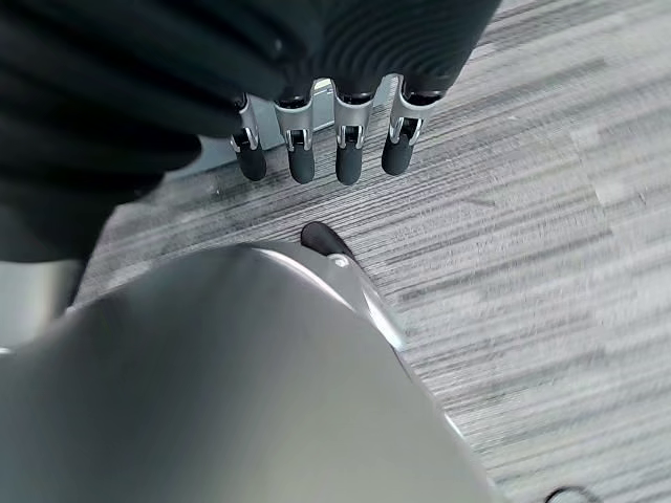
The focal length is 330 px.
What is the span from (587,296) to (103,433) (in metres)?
0.661

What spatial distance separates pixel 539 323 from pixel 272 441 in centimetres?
57.5

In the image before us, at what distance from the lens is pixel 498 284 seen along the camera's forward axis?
543 millimetres

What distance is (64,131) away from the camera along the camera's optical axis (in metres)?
0.088

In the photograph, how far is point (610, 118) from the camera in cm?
54.4

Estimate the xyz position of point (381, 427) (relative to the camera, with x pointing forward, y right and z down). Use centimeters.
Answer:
(13.3, 2.5, 6.4)

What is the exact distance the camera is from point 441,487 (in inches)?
5.56

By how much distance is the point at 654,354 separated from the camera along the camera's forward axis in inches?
20.44

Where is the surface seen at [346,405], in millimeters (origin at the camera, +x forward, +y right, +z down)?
(127, 10, 53)

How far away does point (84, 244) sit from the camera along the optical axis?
12.6 cm

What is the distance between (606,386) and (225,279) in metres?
0.640

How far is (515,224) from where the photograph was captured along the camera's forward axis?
1.793ft

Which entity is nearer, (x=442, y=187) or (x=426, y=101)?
(x=426, y=101)

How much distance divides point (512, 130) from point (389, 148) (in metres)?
0.541

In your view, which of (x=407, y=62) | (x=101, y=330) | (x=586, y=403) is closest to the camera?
(x=407, y=62)

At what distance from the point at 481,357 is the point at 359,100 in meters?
0.547

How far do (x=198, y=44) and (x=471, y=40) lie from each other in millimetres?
58

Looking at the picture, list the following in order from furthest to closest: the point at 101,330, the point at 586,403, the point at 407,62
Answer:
the point at 586,403, the point at 101,330, the point at 407,62

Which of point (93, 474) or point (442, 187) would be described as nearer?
point (93, 474)

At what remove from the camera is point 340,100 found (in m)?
0.097

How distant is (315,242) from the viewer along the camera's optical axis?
526 mm

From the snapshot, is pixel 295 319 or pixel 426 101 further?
pixel 295 319

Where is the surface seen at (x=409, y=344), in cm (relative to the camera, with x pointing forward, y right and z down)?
(54.5, 14.9, 12.8)
